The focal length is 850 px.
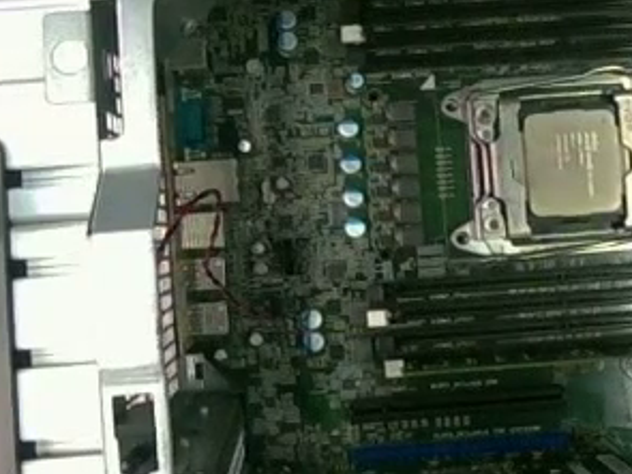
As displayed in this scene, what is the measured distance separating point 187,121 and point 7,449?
16.2 cm

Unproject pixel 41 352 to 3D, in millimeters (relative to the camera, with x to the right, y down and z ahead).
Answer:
(-120, 51, 375)

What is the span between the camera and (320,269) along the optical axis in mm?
357

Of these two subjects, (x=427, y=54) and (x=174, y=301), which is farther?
(x=427, y=54)

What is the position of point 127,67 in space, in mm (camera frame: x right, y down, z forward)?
(-49, -44, 221)

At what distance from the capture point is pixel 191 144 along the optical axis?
34.5 cm

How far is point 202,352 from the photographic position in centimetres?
34.7

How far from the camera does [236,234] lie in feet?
1.169

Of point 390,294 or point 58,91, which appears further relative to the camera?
point 390,294

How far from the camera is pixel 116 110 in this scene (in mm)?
222

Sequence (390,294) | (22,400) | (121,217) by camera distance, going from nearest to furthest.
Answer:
1. (121,217)
2. (390,294)
3. (22,400)

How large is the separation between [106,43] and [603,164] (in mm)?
218

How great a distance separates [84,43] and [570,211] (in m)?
0.215

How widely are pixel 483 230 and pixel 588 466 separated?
101mm

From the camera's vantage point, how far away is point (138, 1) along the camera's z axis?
0.221m

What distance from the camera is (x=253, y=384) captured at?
358mm

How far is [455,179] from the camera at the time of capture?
0.357m

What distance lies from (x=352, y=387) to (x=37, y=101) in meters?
0.185

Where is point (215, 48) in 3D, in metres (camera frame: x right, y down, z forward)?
(-0.042, -0.080, 0.357)

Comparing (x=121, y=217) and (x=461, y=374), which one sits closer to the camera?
(x=121, y=217)

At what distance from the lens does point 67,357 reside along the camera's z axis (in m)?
0.375

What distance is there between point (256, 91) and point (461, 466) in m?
0.173

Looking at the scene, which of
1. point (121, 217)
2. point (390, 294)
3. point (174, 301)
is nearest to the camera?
point (121, 217)
